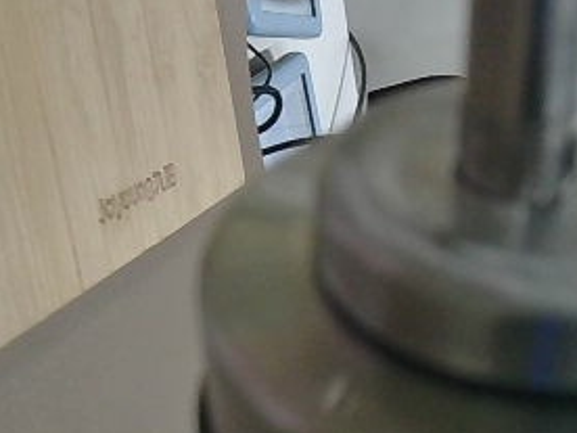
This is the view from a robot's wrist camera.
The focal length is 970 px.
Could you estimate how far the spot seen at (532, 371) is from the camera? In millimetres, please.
162 mm
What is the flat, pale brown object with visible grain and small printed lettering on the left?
It appears to be a wooden board or panel.
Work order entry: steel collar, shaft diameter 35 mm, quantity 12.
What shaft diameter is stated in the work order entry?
35 mm
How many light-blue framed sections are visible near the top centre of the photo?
Two
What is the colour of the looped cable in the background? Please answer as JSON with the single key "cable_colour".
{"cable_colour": "black"}
